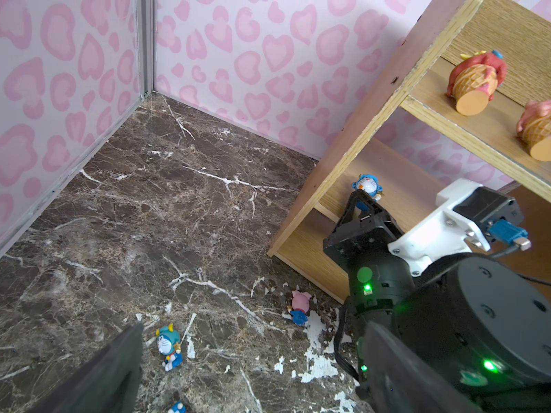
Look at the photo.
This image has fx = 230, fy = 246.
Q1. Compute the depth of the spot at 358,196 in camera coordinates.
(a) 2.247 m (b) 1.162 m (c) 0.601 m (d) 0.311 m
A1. (d) 0.311 m

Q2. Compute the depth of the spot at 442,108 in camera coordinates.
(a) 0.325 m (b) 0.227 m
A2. (b) 0.227 m

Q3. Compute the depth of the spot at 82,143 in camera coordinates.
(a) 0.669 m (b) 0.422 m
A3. (b) 0.422 m

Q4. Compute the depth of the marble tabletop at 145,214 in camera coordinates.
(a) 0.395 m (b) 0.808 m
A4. (a) 0.395 m

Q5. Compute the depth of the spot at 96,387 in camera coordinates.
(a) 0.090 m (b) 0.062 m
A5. (b) 0.062 m

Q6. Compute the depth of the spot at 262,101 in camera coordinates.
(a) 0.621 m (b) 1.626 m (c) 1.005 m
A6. (a) 0.621 m

